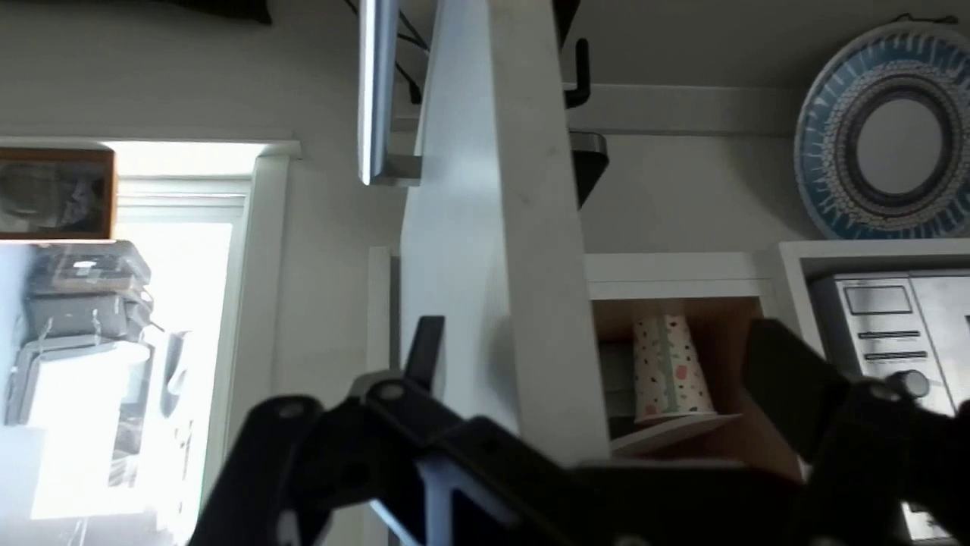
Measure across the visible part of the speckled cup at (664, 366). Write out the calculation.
Actual size: about 6.9 cm
Edge pixels: (633, 370), (698, 362)
Size in the image = sqrt((698 - 633)^2 + (370 - 362)^2) = 65 px
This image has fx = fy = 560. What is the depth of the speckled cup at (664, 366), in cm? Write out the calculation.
Distance from the camera = focal length * actual size / size in the image = 560 * 6.9 / 65 = 59.4 cm
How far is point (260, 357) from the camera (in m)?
0.821
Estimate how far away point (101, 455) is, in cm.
85.9
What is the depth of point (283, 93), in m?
0.992
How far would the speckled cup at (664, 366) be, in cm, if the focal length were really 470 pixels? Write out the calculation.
Distance from the camera = focal length * actual size / size in the image = 470 * 6.9 / 65 = 49.9 cm
